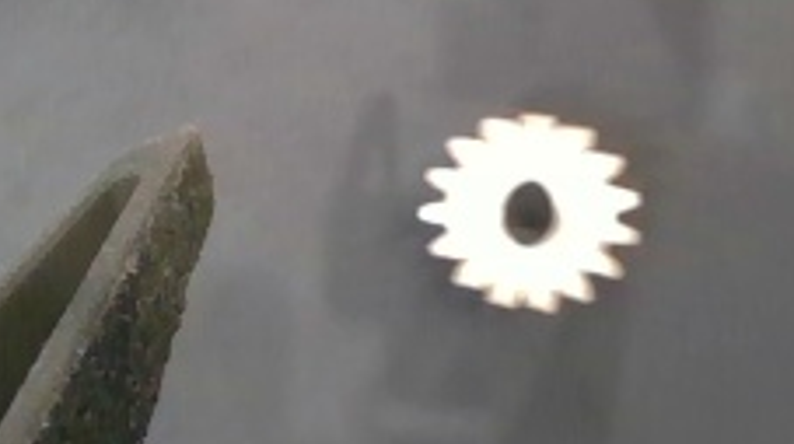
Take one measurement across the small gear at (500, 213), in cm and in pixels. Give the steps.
Real size ≈ 4.2 cm
Edges: (421, 213), (620, 213)
Apparent size = 620 − 421 = 199 px
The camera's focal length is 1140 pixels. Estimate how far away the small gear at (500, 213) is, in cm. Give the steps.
Depth = focal length × real size ÷ apparent size = 1140 × 4.2 ÷ 199 = 24.1 cm
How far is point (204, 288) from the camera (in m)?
0.27
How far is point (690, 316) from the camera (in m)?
0.27
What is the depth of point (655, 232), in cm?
26.2
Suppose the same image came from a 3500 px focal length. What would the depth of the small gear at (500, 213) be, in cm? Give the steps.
Depth = focal length × real size ÷ apparent size = 3500 × 4.2 ÷ 199 = 73.9 cm
